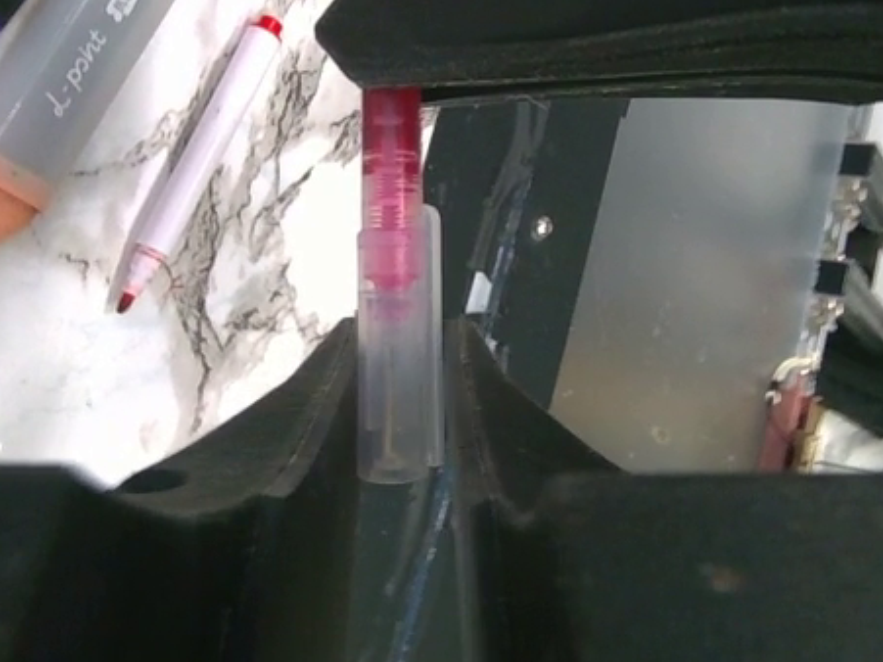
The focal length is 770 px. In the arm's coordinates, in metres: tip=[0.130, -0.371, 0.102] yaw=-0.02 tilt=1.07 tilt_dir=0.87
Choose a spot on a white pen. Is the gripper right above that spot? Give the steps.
White pen: pixel (159, 232)
Spot straight below the gripper: (176, 280)
Error right in the picture ≈ -0.008 m
Error up in the picture ≈ 0.014 m
Picture right, in the arm's axes = (cos(yaw), sin(yaw)) = (cos(-0.02), sin(-0.02)) = (1.000, -0.020)
Picture up, in the arm's axes = (-sin(yaw), cos(yaw)) = (0.020, 1.000)
Move = error right · picture right + error up · picture up = -0.008 · (1.000, -0.020) + 0.014 · (0.020, 1.000) = (-0.008, 0.014) m
New position = tip + move = (0.130, -0.371) + (-0.008, 0.014) = (0.122, -0.357) m
Length of the move = √((-0.008)² + 0.014²) = 0.016 m
Lined up (within 0.02 m)? 0.016 < 0.02, so yes
